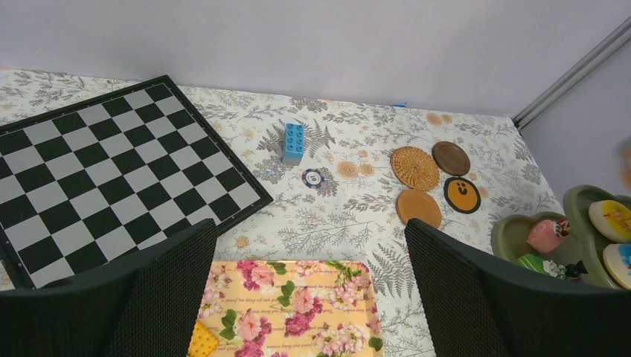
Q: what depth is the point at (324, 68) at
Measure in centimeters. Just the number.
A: 62.5
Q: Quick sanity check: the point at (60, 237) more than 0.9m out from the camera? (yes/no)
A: no
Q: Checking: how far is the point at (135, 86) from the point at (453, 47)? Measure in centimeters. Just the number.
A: 59.8
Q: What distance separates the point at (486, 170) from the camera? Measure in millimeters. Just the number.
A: 704
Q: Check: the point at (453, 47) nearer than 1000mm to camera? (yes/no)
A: yes
